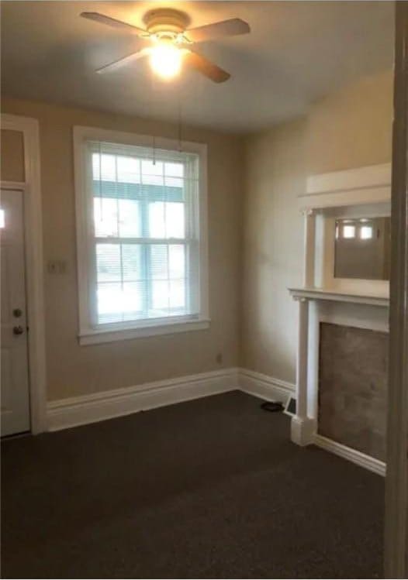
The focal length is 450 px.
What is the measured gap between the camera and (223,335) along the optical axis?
4.91m

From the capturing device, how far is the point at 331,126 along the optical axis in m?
3.48

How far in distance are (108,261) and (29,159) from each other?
1064mm

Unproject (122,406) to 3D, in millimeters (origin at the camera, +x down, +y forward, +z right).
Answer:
(1082, 4211, -754)

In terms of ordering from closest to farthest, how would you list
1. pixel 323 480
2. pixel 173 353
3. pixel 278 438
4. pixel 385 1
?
pixel 385 1 → pixel 323 480 → pixel 278 438 → pixel 173 353

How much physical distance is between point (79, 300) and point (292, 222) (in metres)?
2.08

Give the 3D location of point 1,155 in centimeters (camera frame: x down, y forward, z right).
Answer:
(-105, 354, -158)

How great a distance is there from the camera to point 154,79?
3.12 m

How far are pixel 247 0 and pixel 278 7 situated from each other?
0.17 metres

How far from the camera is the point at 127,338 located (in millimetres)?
4219

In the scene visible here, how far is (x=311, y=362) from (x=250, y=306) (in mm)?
1335

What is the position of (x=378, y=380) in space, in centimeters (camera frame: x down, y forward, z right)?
(63, 315, 122)

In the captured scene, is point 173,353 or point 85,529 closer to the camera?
point 85,529

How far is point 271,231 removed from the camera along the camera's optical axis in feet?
14.9

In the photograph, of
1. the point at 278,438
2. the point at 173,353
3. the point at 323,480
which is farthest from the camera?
the point at 173,353

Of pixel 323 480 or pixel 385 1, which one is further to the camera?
pixel 323 480

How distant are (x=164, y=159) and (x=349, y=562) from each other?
353cm

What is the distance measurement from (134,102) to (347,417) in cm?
297

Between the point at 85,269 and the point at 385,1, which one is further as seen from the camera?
the point at 85,269

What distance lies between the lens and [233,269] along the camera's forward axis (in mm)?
4934

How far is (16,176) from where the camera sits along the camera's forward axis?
142 inches

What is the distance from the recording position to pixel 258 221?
4664mm

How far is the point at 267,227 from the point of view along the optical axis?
4562 millimetres
